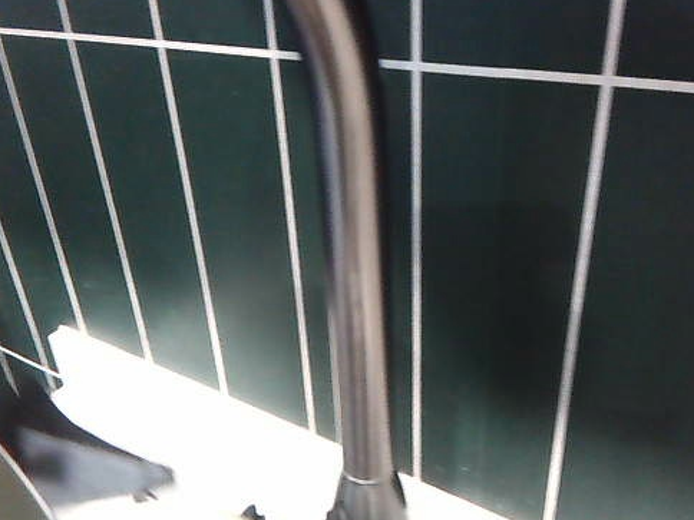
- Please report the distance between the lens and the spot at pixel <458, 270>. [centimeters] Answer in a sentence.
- The spot at pixel <458, 270> is at a depth of 30.8 centimeters.
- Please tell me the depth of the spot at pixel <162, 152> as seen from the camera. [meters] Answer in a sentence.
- The spot at pixel <162, 152> is at a depth of 0.402 meters.
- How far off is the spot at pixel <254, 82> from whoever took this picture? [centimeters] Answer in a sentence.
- From where the picture was taken, the spot at pixel <254, 82> is about 33.6 centimeters away.
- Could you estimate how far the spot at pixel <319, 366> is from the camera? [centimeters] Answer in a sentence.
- From the viewpoint of this photo, the spot at pixel <319, 366> is 40.1 centimeters away.
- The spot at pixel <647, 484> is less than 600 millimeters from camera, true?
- yes
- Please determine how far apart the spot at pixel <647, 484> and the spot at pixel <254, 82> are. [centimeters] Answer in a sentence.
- The distance separating the spot at pixel <647, 484> and the spot at pixel <254, 82> is roughly 27.1 centimeters.
